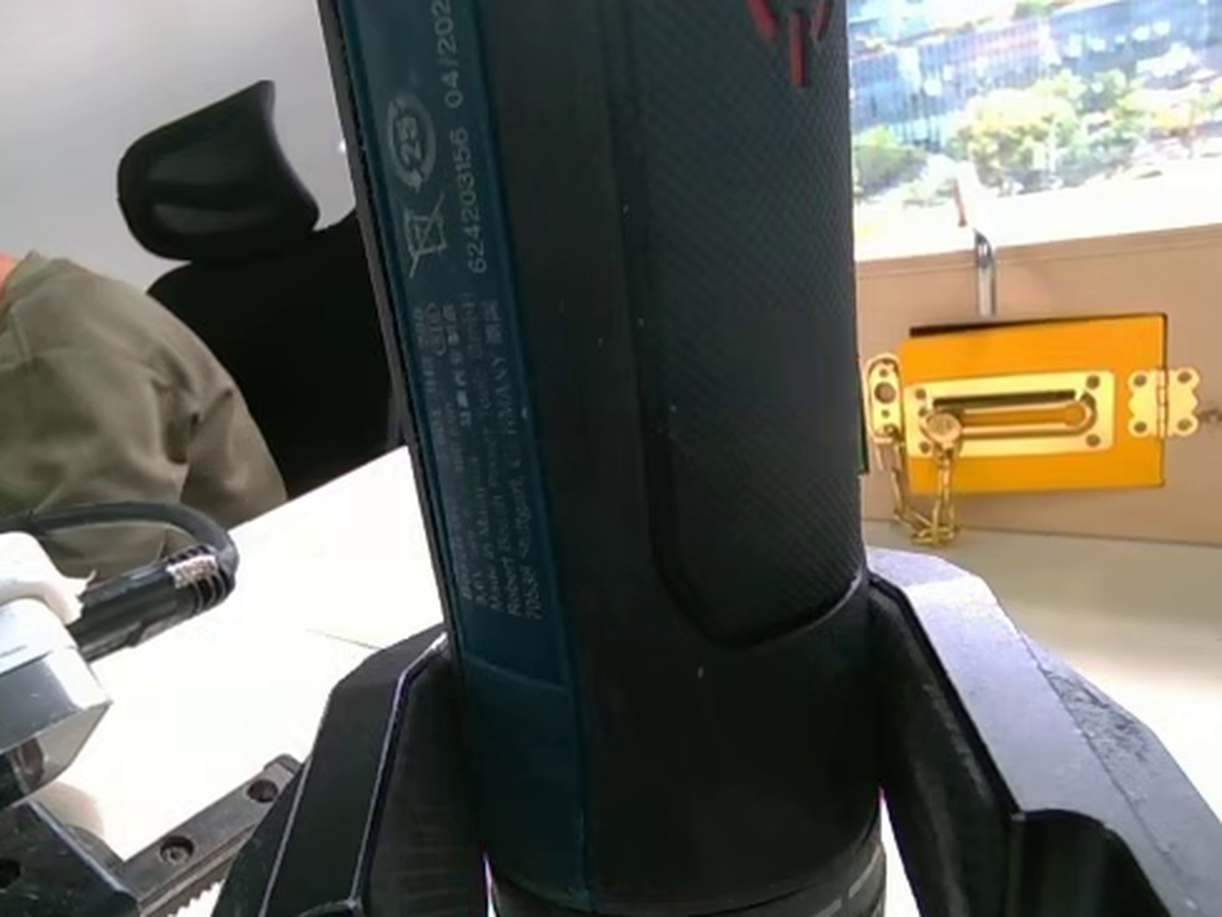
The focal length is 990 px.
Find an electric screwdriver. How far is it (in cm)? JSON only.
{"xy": [604, 184], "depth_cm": 6.1}
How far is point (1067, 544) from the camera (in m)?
0.410
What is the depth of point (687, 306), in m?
0.065
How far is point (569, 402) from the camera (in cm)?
6.6
